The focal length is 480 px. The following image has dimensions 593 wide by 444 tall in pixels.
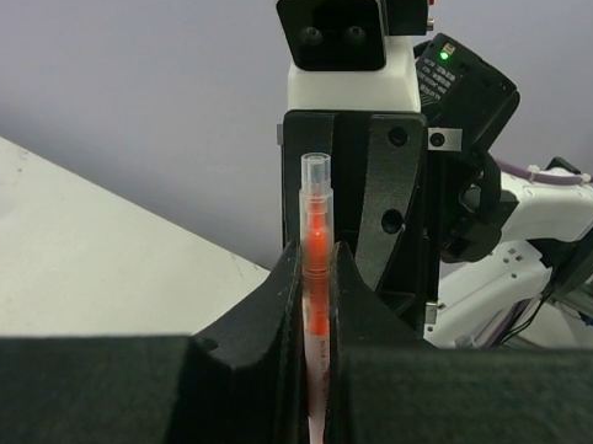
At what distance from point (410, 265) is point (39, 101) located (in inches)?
28.30

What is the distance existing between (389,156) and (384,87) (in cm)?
3.7

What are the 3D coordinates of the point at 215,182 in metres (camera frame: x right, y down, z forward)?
(-0.122, -0.061, 0.749)

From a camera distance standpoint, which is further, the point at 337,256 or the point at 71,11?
the point at 71,11

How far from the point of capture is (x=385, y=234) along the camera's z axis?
0.176 meters

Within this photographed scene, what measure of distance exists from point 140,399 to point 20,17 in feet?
2.674

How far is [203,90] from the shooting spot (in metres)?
0.692

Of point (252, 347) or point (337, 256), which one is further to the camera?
point (337, 256)

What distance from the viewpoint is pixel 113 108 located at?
2.379 ft

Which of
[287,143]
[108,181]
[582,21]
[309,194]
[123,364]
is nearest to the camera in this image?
[123,364]

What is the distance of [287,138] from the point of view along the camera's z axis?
195 mm

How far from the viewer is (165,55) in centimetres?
68.1

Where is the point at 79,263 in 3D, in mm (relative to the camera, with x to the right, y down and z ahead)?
(-252, 48, 588)

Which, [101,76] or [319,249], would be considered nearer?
[319,249]

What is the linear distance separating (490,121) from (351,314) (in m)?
0.212

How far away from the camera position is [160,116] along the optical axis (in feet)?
2.359

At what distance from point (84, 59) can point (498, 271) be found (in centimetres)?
62.6

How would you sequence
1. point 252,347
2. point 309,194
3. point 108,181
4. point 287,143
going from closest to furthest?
point 252,347 < point 309,194 < point 287,143 < point 108,181

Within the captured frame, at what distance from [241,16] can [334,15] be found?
50.9cm

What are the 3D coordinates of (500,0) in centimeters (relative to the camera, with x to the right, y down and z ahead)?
(26.1, -28.4, 57.8)

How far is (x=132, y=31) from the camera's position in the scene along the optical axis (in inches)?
26.55

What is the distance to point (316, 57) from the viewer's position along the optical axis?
20.0 centimetres

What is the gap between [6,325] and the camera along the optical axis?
0.485 meters
